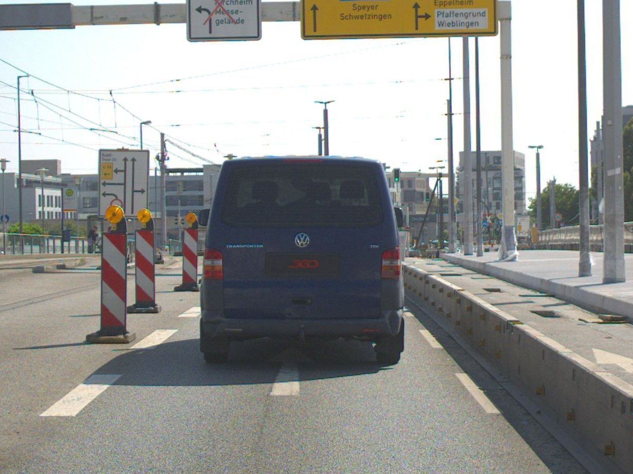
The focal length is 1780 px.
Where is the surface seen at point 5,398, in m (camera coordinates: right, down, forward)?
(-2.37, 1.23, 13.62)

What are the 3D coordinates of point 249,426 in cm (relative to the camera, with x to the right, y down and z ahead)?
(-45, 126, 1187)

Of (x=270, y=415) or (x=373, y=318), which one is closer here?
(x=270, y=415)

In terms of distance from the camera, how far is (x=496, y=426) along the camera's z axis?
39.4ft

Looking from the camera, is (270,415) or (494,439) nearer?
(494,439)

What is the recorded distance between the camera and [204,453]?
35.2 feet

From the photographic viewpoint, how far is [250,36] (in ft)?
173

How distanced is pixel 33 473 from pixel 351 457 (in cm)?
186

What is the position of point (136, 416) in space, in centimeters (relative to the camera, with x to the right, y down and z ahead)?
(-126, 125, 1252)

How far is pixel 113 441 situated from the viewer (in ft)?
36.8

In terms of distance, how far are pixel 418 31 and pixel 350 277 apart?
37772 millimetres

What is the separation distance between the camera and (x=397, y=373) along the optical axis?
51.6 feet

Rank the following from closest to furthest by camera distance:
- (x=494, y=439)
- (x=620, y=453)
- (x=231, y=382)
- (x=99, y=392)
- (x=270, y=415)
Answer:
(x=620, y=453) < (x=494, y=439) < (x=270, y=415) < (x=99, y=392) < (x=231, y=382)

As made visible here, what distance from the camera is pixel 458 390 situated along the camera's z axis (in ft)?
47.3

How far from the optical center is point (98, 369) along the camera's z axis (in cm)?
1604

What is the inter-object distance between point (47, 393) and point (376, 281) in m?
3.10

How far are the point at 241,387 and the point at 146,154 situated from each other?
38.7m

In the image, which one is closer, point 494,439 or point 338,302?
point 494,439

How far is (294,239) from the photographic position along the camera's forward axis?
607 inches

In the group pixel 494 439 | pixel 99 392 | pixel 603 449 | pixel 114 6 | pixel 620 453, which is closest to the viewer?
pixel 620 453

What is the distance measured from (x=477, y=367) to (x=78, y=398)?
14.2 feet

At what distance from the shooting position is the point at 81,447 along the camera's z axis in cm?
1099

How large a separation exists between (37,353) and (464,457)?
8.04m
